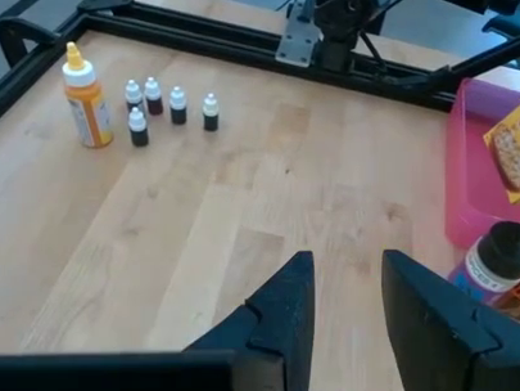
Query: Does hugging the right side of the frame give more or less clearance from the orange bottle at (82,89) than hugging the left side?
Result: more
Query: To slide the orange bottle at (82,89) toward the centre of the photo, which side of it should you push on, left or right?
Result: left
